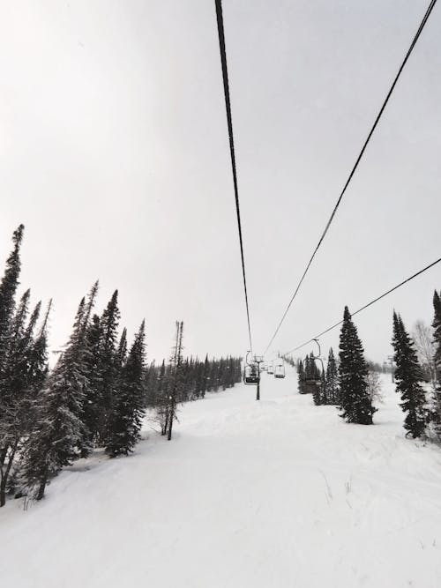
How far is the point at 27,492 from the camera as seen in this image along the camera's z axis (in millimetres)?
17297

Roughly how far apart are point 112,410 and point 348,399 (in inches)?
1003

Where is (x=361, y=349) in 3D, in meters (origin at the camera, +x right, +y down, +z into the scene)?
(16.74, 6.61, 32.88)

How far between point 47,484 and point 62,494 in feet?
7.20

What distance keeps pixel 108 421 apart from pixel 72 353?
1032 cm

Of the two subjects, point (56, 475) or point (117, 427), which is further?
point (117, 427)

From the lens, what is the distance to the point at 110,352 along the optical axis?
29500 millimetres

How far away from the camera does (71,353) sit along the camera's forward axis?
18.7m

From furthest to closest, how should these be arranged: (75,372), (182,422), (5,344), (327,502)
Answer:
(182,422) > (5,344) > (75,372) > (327,502)

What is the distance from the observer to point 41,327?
109 feet

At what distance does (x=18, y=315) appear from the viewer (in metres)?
33.4

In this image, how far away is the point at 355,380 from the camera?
31703 millimetres

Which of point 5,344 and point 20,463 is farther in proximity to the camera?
point 5,344

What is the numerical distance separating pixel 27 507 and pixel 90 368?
1090 centimetres

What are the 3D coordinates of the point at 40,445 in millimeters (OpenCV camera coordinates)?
(-11121, 9354, 17031)

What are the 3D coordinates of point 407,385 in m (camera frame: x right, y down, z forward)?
(17.26, 8.49, 25.56)

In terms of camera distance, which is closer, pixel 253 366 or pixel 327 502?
pixel 327 502

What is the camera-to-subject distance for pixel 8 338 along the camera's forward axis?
23922 mm

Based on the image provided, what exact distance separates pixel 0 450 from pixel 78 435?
505cm

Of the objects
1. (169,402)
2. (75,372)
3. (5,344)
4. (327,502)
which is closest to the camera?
(327,502)

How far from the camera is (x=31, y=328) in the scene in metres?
38.5

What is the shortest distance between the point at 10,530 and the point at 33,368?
16.4m

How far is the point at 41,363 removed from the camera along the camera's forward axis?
27938mm
